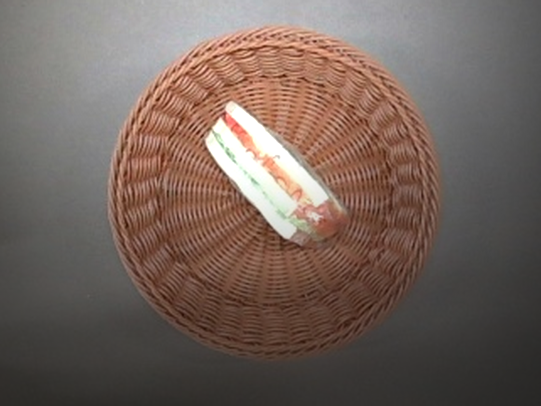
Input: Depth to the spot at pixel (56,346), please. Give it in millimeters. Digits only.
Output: 652
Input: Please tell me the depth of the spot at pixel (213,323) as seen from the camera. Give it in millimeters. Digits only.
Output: 606
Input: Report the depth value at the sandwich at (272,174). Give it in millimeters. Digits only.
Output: 529
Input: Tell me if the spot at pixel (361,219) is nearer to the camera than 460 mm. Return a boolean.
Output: false
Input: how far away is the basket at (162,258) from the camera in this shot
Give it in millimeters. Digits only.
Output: 617
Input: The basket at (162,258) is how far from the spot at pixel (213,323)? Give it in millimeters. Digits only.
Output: 79
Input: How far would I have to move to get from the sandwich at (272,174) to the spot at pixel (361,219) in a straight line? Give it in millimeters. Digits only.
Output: 131
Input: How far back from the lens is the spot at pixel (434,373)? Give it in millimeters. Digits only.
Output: 649
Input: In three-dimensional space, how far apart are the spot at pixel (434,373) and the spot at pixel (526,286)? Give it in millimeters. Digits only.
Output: 125
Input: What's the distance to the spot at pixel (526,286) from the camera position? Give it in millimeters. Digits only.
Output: 640
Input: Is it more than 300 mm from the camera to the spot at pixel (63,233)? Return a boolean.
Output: true
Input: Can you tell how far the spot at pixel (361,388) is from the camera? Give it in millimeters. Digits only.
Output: 651
